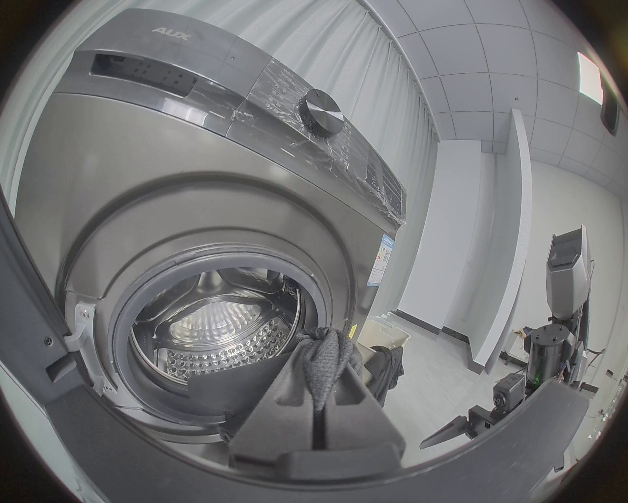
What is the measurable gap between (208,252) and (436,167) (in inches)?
124.14

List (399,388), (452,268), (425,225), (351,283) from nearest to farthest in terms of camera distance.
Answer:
(351,283)
(399,388)
(452,268)
(425,225)

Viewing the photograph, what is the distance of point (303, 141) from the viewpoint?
17.0 centimetres

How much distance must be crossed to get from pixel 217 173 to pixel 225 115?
56mm

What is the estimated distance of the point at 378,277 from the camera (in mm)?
371

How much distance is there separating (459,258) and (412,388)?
184.4cm

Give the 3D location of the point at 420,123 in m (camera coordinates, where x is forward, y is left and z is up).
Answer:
(1.574, -1.325, 1.580)

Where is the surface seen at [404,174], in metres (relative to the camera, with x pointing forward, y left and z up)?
(1.466, -0.892, 0.755)

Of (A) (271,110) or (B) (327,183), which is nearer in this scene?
(A) (271,110)

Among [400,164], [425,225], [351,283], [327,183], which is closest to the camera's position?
[327,183]

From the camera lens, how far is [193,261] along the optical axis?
143 mm

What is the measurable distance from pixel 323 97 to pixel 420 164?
2.197m

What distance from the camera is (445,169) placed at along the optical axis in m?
2.049

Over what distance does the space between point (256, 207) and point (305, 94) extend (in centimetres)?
15.1

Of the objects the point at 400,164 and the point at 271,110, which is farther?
the point at 400,164

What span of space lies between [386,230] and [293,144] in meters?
0.259

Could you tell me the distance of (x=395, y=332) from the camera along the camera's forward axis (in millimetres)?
830

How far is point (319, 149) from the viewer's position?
0.602 ft

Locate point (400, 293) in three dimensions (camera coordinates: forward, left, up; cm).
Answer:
(221.2, -122.7, -60.0)

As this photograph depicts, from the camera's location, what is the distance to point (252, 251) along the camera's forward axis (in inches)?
7.09

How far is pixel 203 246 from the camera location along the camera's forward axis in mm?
151

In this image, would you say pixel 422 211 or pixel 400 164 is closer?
pixel 400 164

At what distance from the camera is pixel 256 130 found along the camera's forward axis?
0.459 feet
